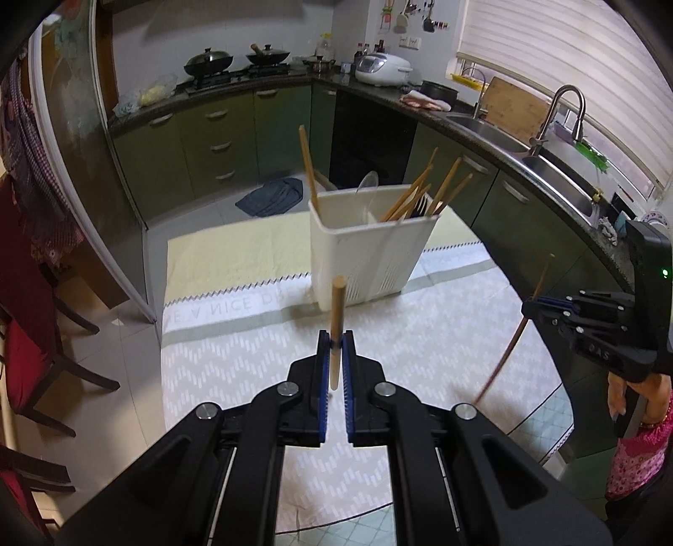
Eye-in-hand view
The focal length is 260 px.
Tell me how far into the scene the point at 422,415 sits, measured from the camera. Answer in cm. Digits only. 6.4
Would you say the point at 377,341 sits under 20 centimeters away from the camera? no
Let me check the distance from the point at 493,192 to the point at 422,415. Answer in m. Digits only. 0.950
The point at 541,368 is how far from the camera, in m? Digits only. 0.317
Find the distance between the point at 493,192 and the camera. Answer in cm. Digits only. 76.6
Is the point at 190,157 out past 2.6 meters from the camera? no
